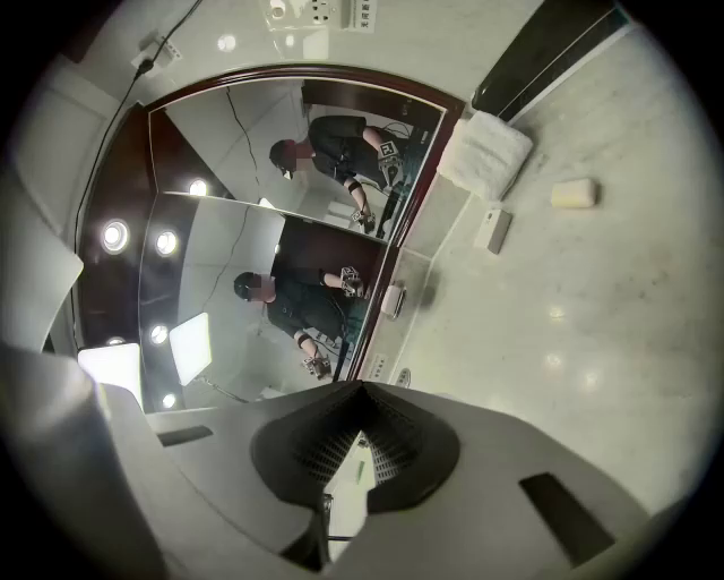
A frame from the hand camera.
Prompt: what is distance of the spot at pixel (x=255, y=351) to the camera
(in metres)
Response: 1.855 metres.

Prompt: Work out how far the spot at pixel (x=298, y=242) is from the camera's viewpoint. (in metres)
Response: 1.424 metres.

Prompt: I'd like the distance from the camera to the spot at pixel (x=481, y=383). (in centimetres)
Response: 19.0 centimetres.

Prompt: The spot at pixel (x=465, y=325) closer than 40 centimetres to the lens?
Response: Yes.

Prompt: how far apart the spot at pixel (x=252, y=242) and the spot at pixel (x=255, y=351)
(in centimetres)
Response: 131.6 centimetres.

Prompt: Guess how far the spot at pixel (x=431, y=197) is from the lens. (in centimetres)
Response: 35.0 centimetres.

